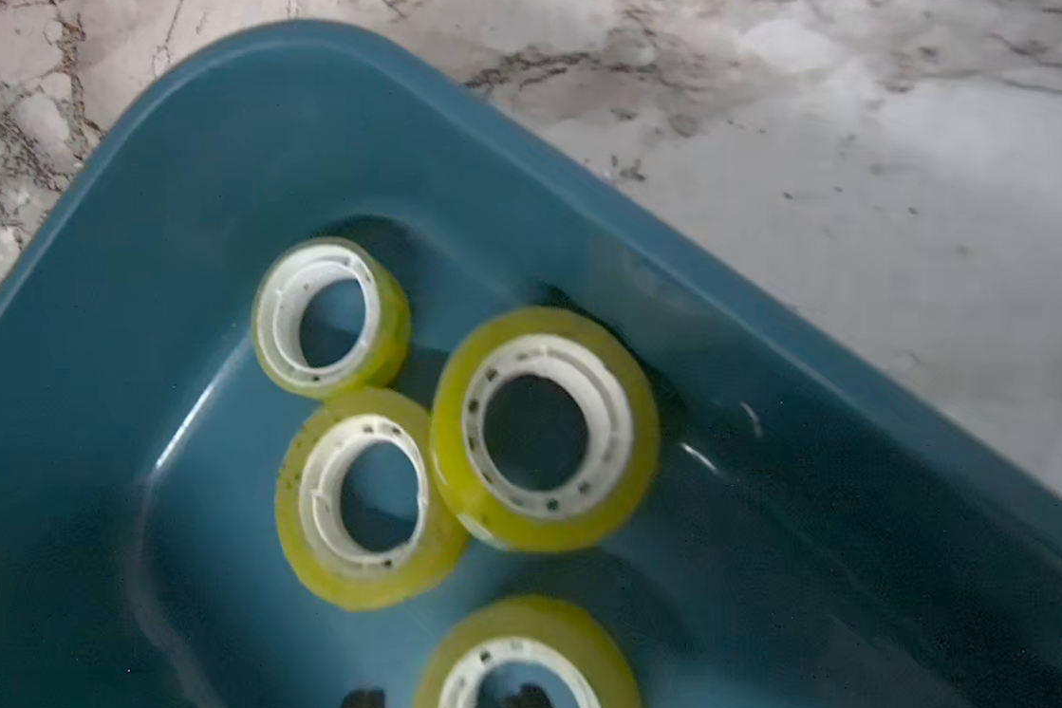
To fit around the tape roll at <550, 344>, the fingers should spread 4.5cm.
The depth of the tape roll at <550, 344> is 12.9cm.
